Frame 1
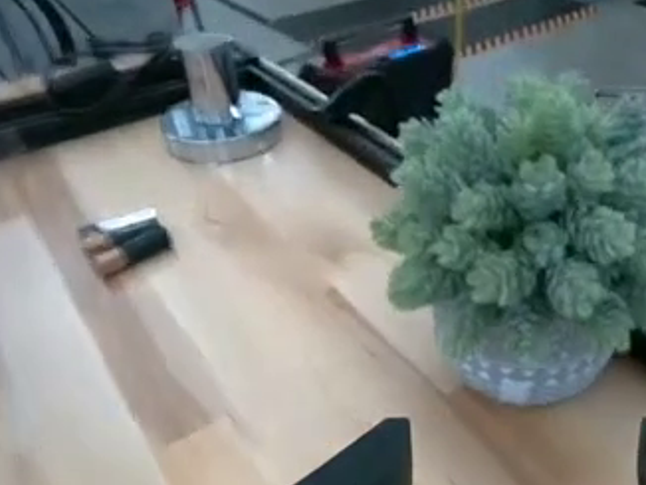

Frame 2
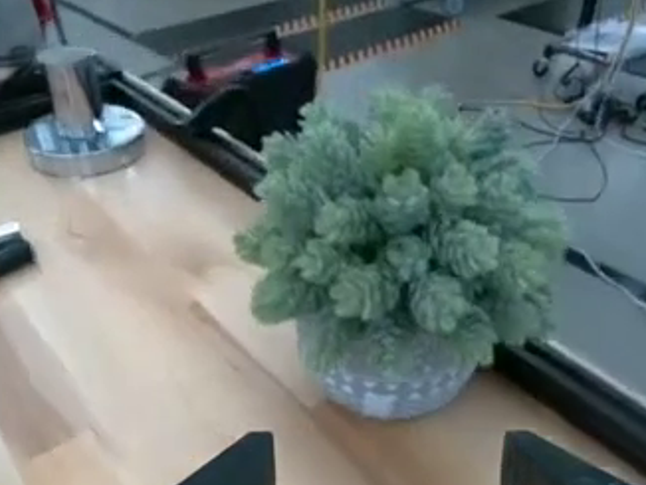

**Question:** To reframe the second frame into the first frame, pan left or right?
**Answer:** left

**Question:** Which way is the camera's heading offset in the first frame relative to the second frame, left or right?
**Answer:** left

